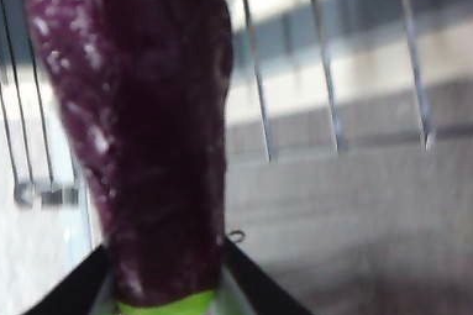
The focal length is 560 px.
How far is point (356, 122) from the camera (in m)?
0.222
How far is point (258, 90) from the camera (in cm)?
24.2
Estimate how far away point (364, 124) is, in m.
0.220
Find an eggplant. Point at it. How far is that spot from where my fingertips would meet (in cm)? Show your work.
Where the fingertips would meet: at (169, 250), depth ≈ 13.4 cm
Eggplant: at (124, 96), depth ≈ 9.2 cm
Forward = object depth - fingertip depth = 9.2 - 13.4 = -4.2 cm
Right of the fingertips ≈ -0.8 cm
Down from the fingertips ≈ -3.4 cm
Distance = √(forward² + right² + down²) = √((-4.2)² + (-0.8)² + (-3.4)²) = 5.5 cm
